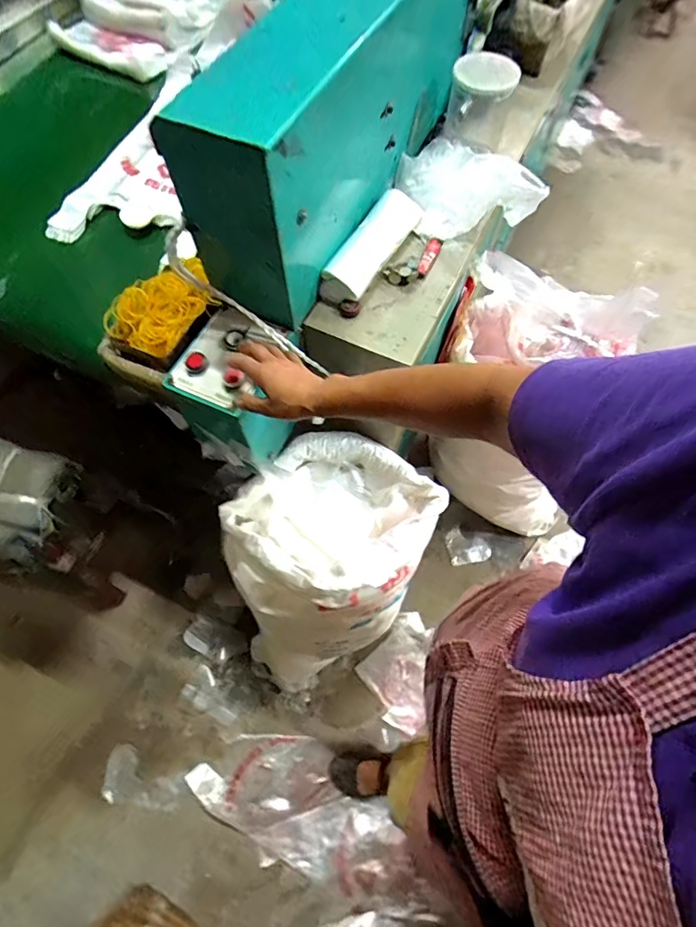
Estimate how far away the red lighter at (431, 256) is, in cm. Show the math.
Opposite edges: (437, 239), (418, 278)
Actual size ≈ 6.7 cm
Size in the image = √((437 − 418)² + (278 − 239)²) = 43 px
Focal length ≈ 450 px
Distance from the camera = focal length × actual size ÷ size in the image = 450 × 6.7 ÷ 43 = 70.1 cm
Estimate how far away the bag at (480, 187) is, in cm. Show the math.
Opposite edges: (398, 166), (538, 207)
Actual size ≈ 22.6 cm
Size in the image = √((538 − 398)² + (207 − 166)²) = 146 px
Distance from the camera = focal length × actual size ÷ size in the image = 450 × 22.6 ÷ 146 = 69.7 cm
